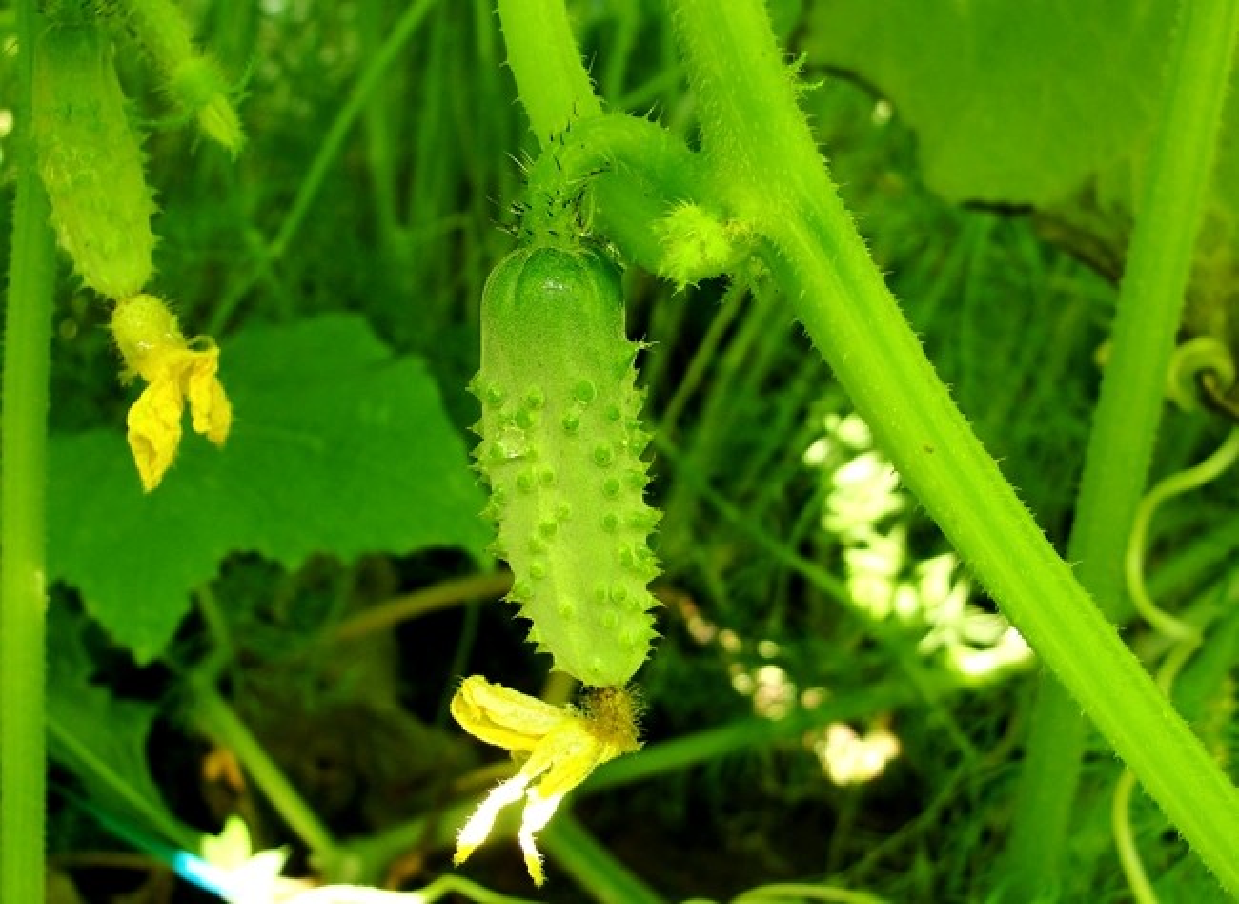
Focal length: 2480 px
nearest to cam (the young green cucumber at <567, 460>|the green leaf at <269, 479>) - the young green cucumber
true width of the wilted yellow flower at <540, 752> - 1.6 centimetres
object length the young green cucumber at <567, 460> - 4.7 centimetres
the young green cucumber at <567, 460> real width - 1.8 centimetres
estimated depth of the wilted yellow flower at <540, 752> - 26.3 centimetres
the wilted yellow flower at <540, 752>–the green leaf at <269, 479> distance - 16.9 centimetres
